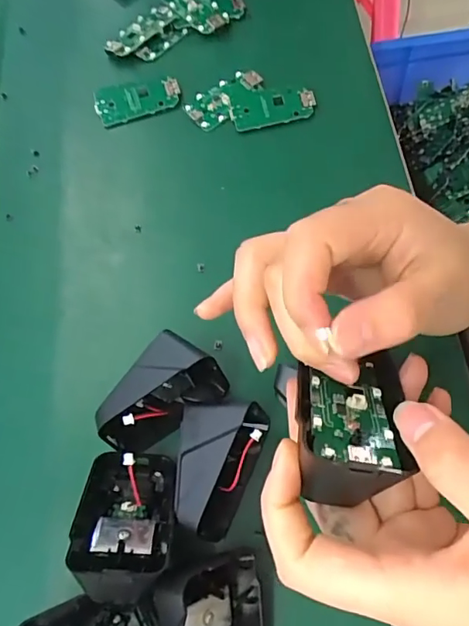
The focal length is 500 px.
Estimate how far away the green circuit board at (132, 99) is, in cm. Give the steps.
Opposite edges: (95, 111), (179, 87)
Actual span ~ 6.7 cm
Span in the image = sqrt((179 - 95)**2 + (111 - 87)**2) = 87 px
Depth = focal length * actual span / span in the image = 500 * 6.7 / 87 = 38.5 cm
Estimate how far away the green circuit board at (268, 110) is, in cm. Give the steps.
Opposite edges: (230, 114), (315, 97)
Actual span ~ 6.5 cm
Span in the image = sqrt((315 - 230)**2 + (114 - 97)**2) = 87 px
Depth = focal length * actual span / span in the image = 500 * 6.5 / 87 = 37.4 cm
